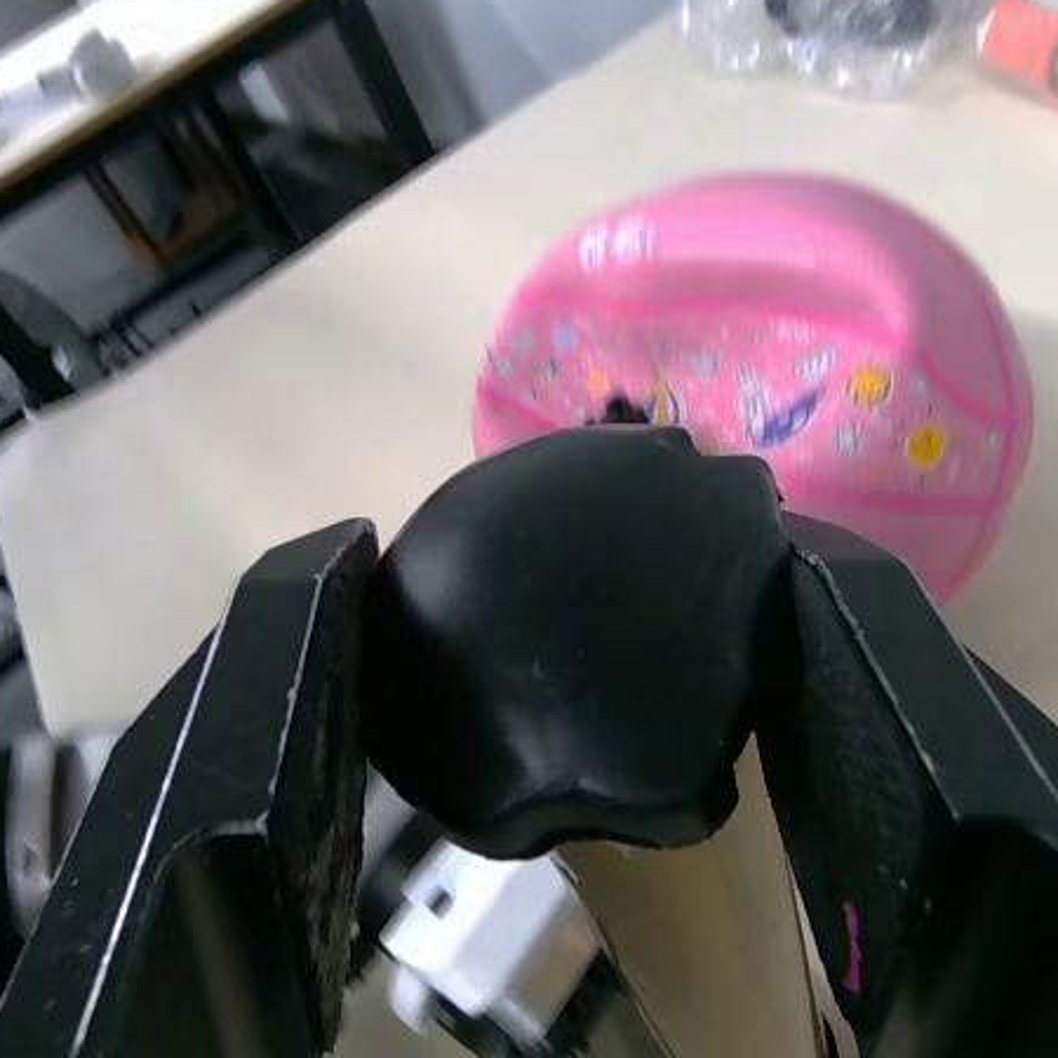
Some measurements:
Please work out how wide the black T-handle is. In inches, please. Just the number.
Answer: 1.5
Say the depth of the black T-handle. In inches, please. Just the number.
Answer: 3.0
